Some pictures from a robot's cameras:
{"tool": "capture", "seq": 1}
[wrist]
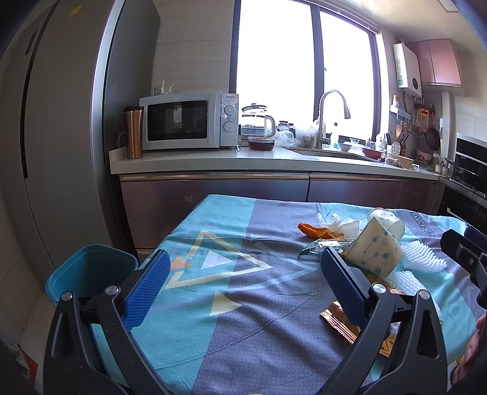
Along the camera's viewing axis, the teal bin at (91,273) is 12.4 in out.
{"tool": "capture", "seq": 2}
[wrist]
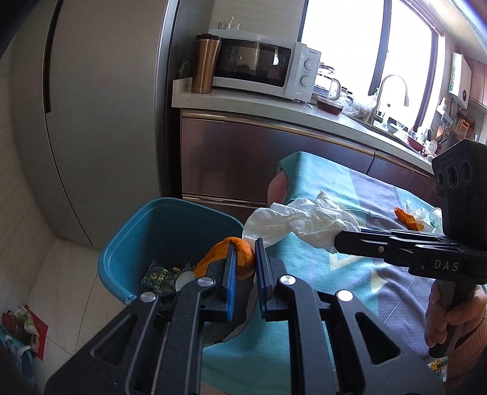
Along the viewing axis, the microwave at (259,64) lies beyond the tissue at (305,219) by 16.6 in.
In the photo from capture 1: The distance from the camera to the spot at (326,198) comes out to 29.1 in.
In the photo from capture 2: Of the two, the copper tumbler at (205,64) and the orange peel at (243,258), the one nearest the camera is the orange peel.
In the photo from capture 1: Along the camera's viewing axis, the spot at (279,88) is 47.0 in out.
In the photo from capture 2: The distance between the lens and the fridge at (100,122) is 15.7 in.
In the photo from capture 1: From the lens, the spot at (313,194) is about 28.4 in away.
